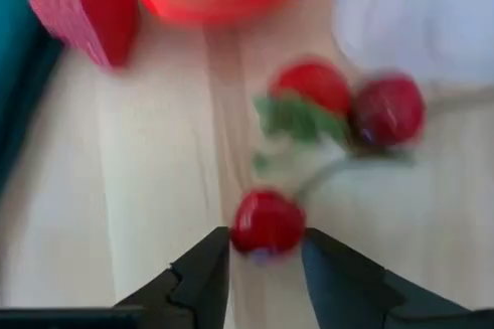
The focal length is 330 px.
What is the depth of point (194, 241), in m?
0.118
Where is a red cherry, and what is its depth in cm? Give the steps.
Pixel: (269, 225)
Endpoints: (235, 220), (305, 223)
Size in the image = √((305 - 235)² + (223 - 220)²) = 70 px
Physical size ≈ 2.3 cm
Depth = focal length · physical size / size in the image = 330 · 2.3 / 70 = 10.8 cm
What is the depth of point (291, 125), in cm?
9.6
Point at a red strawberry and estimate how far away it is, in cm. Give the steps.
Pixel: (311, 78)
Endpoints: (281, 73), (350, 93)
Size in the image = √((350 - 281)² + (93 - 73)²) = 72 px
Physical size ≈ 2.1 cm
Depth = focal length · physical size / size in the image = 330 · 2.1 / 72 = 9.6 cm
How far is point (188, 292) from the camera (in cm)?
6.4
